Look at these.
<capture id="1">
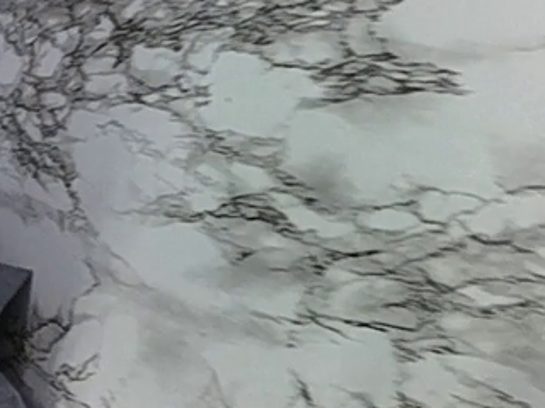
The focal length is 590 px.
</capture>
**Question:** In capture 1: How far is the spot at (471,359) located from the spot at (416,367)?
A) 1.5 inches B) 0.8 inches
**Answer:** B)

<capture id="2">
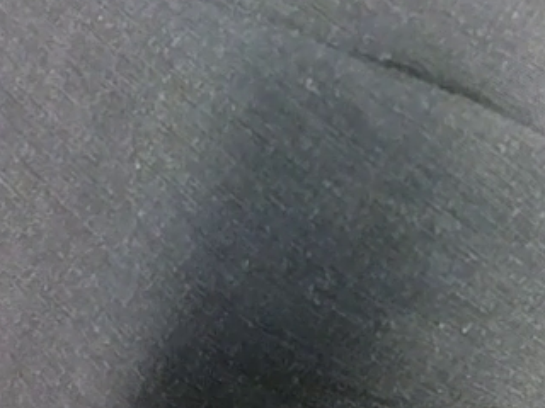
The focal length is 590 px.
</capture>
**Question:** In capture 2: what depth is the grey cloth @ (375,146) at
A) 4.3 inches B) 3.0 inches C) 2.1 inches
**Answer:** A)

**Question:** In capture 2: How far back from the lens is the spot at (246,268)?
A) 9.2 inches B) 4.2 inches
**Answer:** B)

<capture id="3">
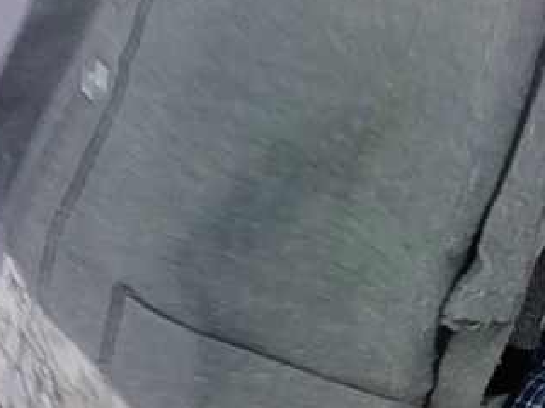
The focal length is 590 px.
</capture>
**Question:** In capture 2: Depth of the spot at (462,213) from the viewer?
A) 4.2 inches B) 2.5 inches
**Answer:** A)

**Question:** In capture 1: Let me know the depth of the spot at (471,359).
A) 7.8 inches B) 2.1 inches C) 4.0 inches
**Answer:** A)

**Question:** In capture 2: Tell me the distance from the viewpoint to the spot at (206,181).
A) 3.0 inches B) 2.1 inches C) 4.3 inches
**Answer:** C)

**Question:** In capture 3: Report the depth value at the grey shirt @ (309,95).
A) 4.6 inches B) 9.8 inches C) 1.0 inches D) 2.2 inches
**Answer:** A)

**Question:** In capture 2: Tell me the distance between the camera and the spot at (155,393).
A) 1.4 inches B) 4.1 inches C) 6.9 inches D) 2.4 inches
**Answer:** B)

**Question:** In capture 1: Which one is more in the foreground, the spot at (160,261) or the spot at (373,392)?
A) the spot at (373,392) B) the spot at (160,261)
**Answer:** A)

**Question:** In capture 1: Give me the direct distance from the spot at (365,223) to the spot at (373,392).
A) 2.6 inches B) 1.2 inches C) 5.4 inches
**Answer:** A)

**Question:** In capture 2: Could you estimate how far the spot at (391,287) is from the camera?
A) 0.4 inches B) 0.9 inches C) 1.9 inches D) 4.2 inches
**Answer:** D)

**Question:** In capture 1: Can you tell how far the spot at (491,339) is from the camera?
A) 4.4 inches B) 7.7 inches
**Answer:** B)

